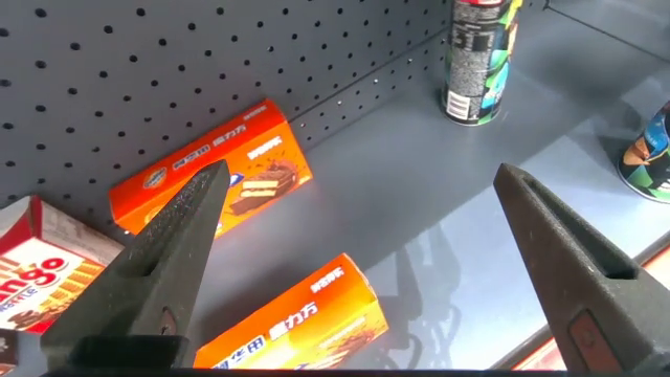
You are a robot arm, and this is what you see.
Q1. is the point at x=417, y=262 behind the point at x=611, y=44 depth-wise
A1. no

Q2. How far off is the point at x=286, y=103 from whoever took this picture in mm?
A2. 358 millimetres.

Q3. The point at x=426, y=342 further away than the point at x=93, y=223?
A3. no

Q4. In this picture, how far from the camera is the point at x=326, y=40 in mm?
A4. 329 millimetres, roughly.

Q5. Along the viewing direction, how far away is the point at x=442, y=186 in mm?
A5. 356 millimetres from the camera.

